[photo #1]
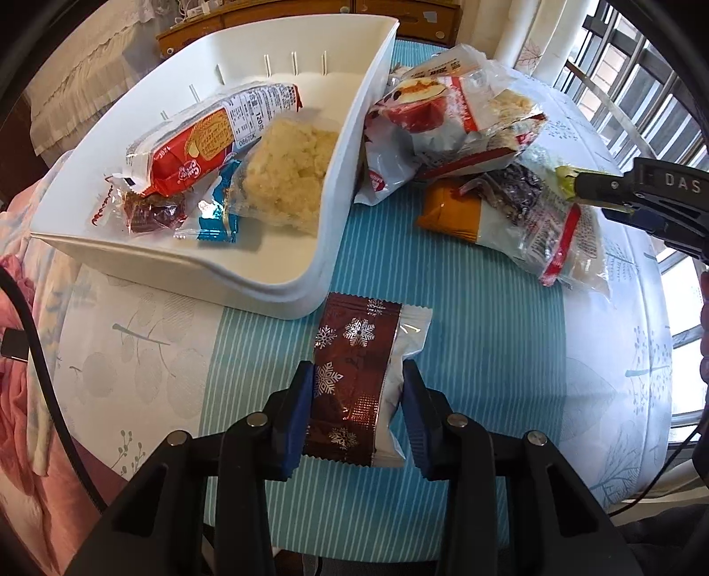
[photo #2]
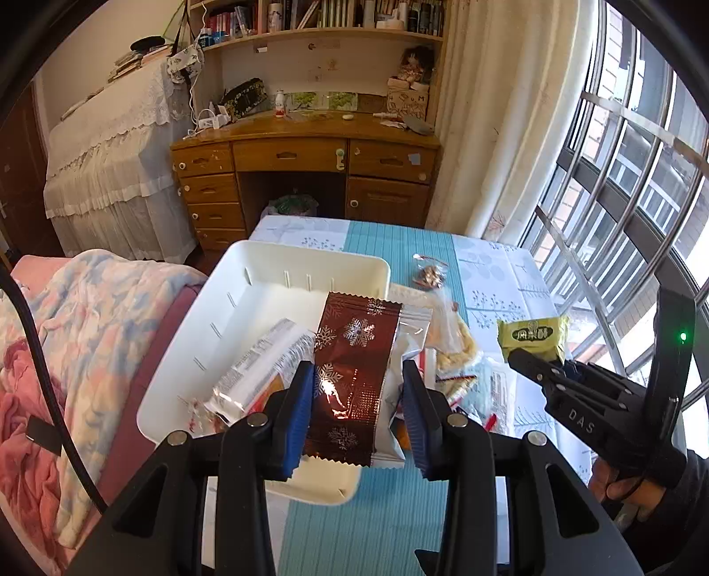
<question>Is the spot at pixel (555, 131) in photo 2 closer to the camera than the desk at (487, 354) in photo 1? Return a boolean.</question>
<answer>false</answer>
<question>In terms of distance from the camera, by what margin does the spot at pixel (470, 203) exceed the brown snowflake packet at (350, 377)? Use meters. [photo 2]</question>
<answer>0.455 m</answer>
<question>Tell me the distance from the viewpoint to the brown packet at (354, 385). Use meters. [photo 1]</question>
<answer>0.109 m</answer>
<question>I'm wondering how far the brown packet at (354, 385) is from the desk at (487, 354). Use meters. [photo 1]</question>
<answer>0.079 m</answer>
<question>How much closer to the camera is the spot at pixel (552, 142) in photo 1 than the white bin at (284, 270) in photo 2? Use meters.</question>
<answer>0.217 m</answer>
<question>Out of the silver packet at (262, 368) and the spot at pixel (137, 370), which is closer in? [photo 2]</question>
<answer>the silver packet at (262, 368)</answer>
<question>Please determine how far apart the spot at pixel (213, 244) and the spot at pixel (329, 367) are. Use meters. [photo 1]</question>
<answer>0.112 m</answer>
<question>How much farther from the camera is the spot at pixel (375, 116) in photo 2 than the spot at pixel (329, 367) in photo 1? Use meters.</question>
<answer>0.973 m</answer>
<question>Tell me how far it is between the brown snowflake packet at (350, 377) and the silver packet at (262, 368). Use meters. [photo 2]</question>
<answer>0.220 m</answer>
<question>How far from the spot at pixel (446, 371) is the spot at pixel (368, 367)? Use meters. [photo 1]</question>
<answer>0.048 m</answer>
